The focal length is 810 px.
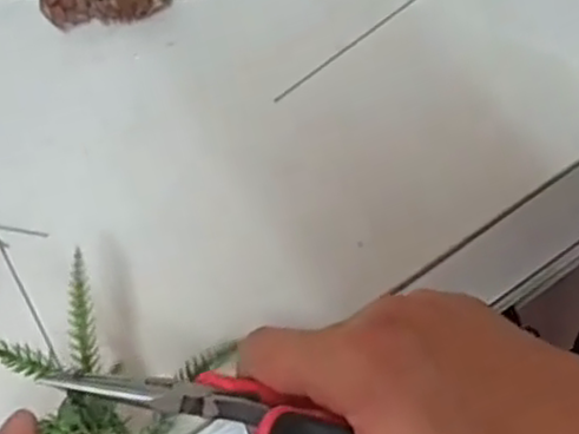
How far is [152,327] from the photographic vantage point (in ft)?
1.20

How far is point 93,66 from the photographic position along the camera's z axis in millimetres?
400

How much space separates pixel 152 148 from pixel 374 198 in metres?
0.11

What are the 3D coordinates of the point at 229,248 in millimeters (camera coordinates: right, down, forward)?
(-27, 14, 377)

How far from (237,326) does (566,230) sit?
0.518 feet

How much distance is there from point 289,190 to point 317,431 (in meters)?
0.15

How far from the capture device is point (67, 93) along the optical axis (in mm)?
397

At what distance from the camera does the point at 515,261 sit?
1.232 feet

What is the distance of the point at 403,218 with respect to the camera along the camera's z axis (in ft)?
1.24

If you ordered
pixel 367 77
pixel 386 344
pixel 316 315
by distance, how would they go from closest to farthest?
pixel 386 344, pixel 316 315, pixel 367 77

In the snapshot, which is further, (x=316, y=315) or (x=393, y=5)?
(x=393, y=5)

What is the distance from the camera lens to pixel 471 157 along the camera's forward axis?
0.39 metres

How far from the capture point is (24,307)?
0.37 m

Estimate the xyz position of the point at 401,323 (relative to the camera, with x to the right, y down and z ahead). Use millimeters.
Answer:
(36, 34, 261)

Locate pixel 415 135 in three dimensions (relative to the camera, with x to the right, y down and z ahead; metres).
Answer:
(0.062, -0.040, 0.392)

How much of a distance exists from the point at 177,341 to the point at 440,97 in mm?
171

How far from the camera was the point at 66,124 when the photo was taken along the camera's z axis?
1.291ft

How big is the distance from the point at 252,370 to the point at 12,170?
0.18 metres

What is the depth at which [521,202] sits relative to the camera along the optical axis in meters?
0.38

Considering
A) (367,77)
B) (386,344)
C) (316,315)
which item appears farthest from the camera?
(367,77)

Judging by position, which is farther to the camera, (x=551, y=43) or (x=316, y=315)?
(x=551, y=43)

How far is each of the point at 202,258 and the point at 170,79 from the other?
0.298 feet
